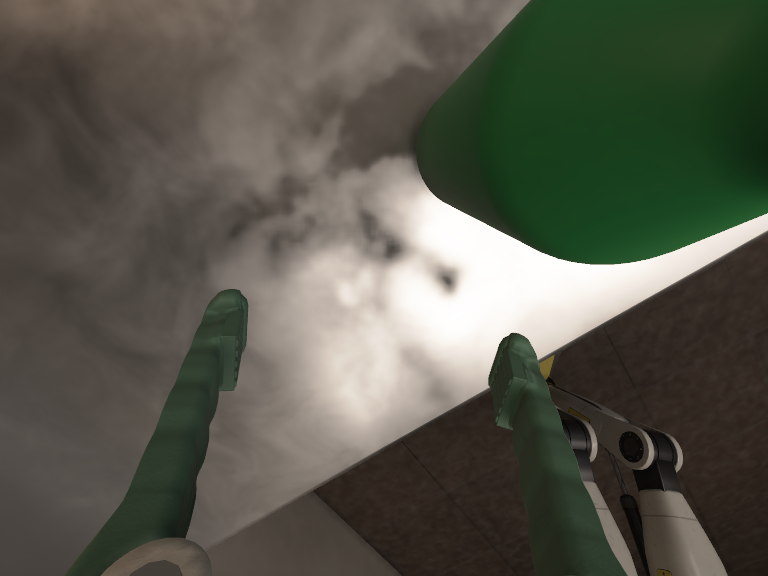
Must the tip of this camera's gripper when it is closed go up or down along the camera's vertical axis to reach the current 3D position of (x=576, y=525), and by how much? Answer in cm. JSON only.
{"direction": "down", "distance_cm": 3.1}

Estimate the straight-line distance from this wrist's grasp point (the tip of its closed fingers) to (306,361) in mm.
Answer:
91

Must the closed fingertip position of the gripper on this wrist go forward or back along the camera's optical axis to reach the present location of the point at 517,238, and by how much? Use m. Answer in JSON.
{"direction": "back", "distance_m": 0.084}

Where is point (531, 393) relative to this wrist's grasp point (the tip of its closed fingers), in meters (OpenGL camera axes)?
(0.063, -0.015, 0.040)

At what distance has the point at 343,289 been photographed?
227 mm

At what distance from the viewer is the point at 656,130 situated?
5.0 cm

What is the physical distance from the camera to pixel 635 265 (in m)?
0.227

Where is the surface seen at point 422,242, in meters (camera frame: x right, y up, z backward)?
(0.025, 0.029, -0.218)

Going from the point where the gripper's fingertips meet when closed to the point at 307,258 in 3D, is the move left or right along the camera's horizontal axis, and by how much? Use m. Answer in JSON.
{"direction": "left", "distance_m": 0.044}

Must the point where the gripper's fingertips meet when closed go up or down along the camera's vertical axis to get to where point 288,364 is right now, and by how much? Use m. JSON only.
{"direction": "down", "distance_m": 0.029}

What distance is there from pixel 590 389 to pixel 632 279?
1.357 meters

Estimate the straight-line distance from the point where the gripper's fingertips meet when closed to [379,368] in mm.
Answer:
81

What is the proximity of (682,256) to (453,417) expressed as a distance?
127.7 cm

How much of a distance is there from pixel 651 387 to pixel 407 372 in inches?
61.30

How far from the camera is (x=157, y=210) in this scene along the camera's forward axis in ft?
0.680

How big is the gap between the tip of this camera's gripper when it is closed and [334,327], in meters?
0.069

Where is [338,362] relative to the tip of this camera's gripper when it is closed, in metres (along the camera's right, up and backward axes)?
(-0.028, -0.028, -0.071)

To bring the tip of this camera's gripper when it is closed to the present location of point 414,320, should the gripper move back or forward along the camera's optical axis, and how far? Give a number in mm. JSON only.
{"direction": "forward", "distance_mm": 62}

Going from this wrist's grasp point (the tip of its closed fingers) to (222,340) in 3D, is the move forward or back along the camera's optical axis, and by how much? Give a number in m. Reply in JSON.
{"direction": "back", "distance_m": 0.046}

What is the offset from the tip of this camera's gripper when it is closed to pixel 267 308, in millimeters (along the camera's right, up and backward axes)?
(-74, 12, -56)
